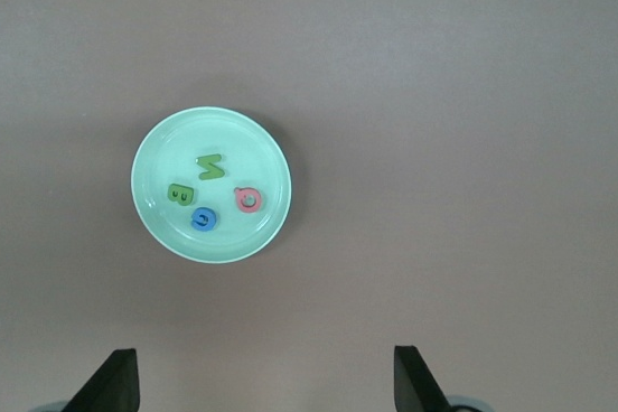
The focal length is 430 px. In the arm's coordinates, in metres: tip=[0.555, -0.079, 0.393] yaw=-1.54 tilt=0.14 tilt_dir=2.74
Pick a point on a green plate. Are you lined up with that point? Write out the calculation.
Green plate: pixel (159, 161)
Going straight down, the gripper lands at: (301, 167)
Error right in the image ≈ -0.178 m
Error up in the image ≈ 0.011 m
Image right, in the arm's axes = (cos(yaw), sin(yaw)) = (cos(-1.54), sin(-1.54)) = (0.031, -1.000)
Image up, in the arm's axes = (-sin(yaw), cos(yaw)) = (1.000, 0.031)
Move = error right × image right + error up × image up = -0.178 × (0.031, -1.000) + 0.011 × (1.000, 0.031) = (0.005, 0.178) m
Goal = tip + move = (0.555, -0.079) + (0.005, 0.178) = (0.560, 0.099) m
Distance to move = √(0.005² + 0.178²) = 0.178 m
Lined up (within 0.02 m)? 0.178 ≥ 0.02, so no
